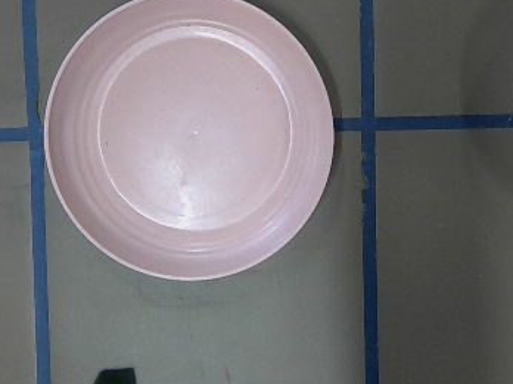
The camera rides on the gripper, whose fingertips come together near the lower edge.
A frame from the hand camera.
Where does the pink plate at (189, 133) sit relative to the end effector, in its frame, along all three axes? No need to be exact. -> 9cm to the left; 2cm up; 34cm forward
